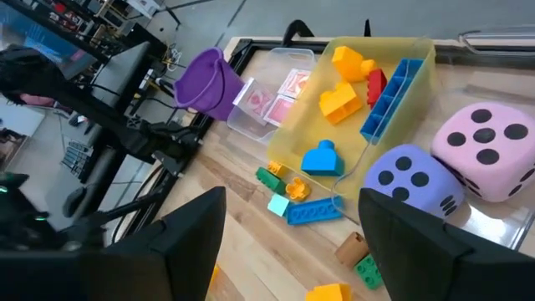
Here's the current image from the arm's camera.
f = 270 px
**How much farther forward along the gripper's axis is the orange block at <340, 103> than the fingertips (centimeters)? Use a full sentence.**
To be level with the orange block at <340, 103>, the gripper must still advance 36.6 cm.

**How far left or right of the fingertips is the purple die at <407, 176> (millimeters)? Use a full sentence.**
The left/right displacement of the purple die at <407, 176> relative to the tool tip is 144 mm right.

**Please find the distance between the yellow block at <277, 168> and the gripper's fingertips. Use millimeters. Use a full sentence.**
Measured from the fingertips, the yellow block at <277, 168> is 407 mm away.

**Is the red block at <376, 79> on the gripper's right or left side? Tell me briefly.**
The red block at <376, 79> lies to the gripper's right.

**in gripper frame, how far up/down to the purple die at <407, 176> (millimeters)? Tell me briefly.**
Move 74 mm down.

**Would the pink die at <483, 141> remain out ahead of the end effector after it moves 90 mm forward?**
yes

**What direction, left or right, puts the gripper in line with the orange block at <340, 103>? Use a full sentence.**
To bring the tool in line with the orange block at <340, 103>, nudge it right.

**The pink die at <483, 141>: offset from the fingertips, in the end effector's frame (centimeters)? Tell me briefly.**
Shift 20.4 cm right, 2.9 cm down and 15.8 cm forward.

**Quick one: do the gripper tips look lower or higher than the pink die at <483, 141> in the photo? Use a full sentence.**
The gripper tips are lower in the photo.

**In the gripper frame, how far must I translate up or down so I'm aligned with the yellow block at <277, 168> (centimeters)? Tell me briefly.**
Move the gripper 15.5 cm down.

